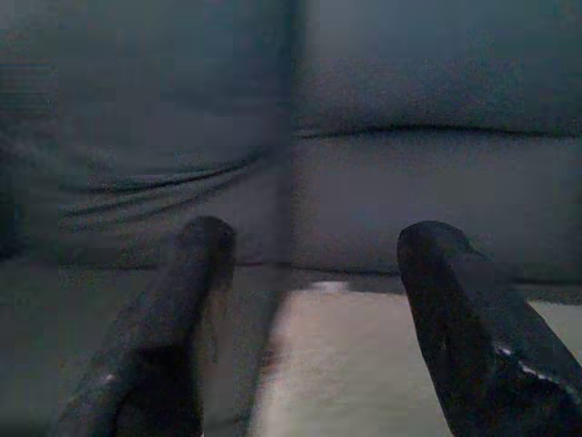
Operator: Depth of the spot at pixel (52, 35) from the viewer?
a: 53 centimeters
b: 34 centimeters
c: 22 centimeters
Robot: a
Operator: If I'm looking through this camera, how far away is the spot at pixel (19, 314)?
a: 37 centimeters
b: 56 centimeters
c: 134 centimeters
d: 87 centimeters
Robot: b
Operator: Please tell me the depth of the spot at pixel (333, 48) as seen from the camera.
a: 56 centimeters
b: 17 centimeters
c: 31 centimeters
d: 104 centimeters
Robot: a
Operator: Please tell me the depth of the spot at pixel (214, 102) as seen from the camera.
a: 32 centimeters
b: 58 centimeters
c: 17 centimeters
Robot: b
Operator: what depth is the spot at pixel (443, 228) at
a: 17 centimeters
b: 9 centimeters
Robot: b
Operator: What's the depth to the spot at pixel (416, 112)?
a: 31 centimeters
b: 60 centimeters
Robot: b
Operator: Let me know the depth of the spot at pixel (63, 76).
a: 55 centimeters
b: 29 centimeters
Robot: a
